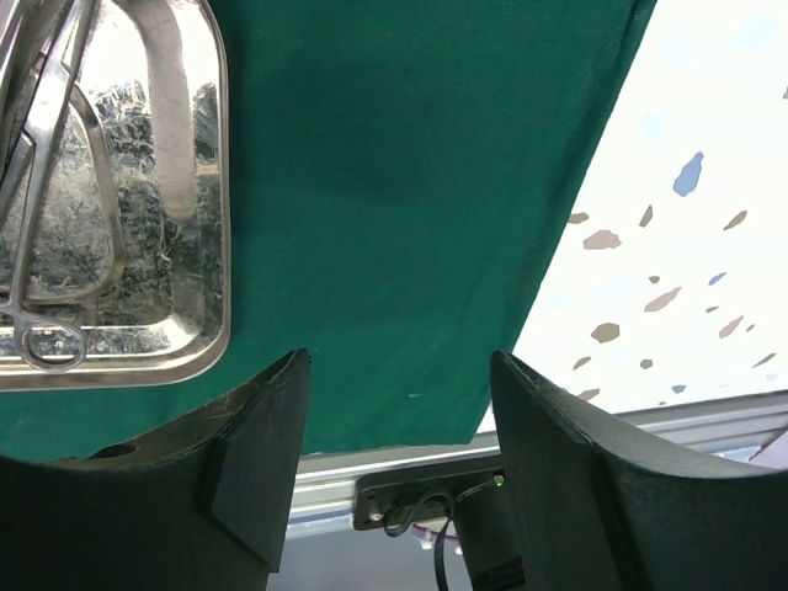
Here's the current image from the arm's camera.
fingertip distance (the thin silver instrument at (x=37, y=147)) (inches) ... 4.8
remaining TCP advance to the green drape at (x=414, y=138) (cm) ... 6.6
